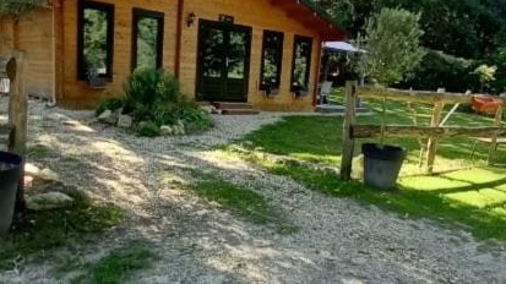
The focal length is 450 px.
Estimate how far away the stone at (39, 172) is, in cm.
457.0
